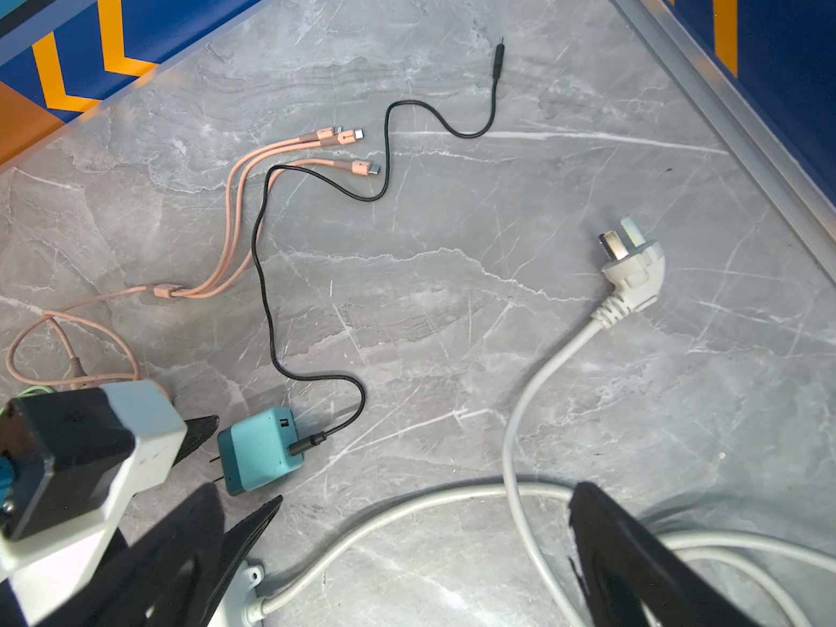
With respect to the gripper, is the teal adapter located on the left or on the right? Left
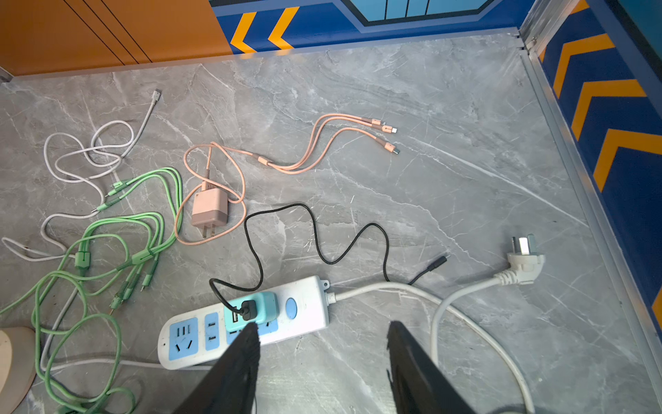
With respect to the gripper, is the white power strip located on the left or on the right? Left
